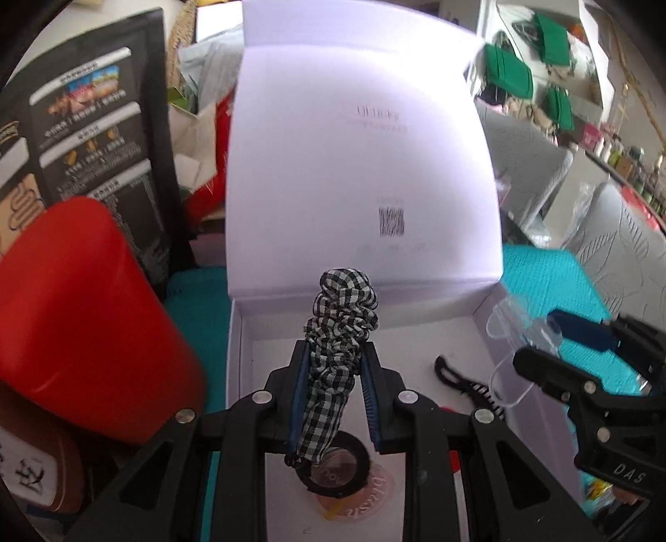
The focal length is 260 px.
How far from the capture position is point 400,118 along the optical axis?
16.8cm

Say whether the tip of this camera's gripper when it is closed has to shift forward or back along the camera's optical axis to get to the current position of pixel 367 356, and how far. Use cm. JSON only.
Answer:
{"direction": "back", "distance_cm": 2.6}

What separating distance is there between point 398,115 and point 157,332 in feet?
0.730

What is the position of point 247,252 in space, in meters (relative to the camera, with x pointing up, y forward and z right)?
(0.019, 0.156, -0.054)

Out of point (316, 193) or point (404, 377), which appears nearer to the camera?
point (316, 193)

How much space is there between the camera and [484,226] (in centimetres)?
18.4

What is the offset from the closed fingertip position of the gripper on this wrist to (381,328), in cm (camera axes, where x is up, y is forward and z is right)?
(-0.5, 8.2, 4.3)

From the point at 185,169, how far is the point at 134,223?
0.069 m

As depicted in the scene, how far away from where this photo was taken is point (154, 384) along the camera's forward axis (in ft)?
0.331

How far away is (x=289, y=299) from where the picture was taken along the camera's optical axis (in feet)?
0.546

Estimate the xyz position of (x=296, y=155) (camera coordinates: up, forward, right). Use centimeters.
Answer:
(8.6, 15.8, -2.4)

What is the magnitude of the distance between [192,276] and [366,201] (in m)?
0.190

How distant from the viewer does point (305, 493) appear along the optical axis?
0.402 ft

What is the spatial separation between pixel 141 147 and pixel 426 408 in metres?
0.232

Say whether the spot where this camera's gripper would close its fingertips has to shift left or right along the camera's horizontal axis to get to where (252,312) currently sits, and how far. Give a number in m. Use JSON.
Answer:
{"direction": "left", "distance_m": 0.054}

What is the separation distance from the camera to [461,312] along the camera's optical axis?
8.65 inches

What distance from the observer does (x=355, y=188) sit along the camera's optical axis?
16.5cm

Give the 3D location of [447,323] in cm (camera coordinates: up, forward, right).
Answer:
(-3.9, 22.2, 11.0)

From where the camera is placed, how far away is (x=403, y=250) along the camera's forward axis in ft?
0.566

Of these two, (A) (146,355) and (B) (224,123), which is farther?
(B) (224,123)

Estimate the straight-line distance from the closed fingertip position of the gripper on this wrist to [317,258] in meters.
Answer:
0.060

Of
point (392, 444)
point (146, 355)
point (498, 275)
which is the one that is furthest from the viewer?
point (498, 275)

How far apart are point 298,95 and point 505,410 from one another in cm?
30.9

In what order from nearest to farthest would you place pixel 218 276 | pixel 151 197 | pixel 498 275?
pixel 151 197
pixel 498 275
pixel 218 276

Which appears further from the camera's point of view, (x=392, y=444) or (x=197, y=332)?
(x=197, y=332)

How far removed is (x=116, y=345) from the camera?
75 mm

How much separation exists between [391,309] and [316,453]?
0.123 m
